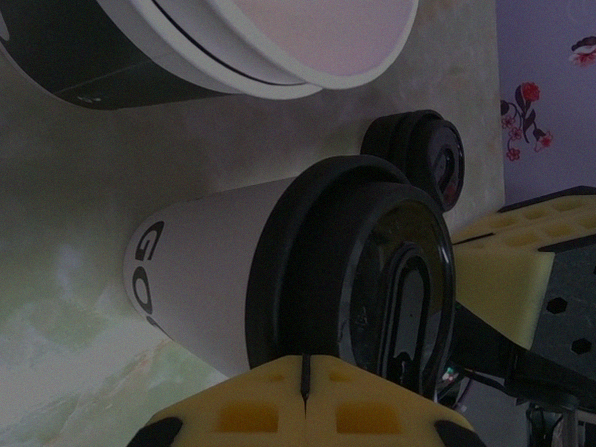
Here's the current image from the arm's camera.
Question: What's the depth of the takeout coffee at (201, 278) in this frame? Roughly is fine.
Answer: I'd estimate 12 centimetres.

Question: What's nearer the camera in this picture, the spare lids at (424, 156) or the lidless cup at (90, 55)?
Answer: It's the lidless cup.

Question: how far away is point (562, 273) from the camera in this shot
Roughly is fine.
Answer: Looks like 12 centimetres.

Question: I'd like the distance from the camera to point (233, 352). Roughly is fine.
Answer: It's about 11 centimetres away.

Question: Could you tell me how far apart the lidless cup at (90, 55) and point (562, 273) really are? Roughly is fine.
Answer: About 15 centimetres apart.

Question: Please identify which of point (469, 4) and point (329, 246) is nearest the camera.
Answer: Point (329, 246).

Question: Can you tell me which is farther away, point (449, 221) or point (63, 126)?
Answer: I think point (449, 221).

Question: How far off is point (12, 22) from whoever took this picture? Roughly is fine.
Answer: Close to 12 centimetres.

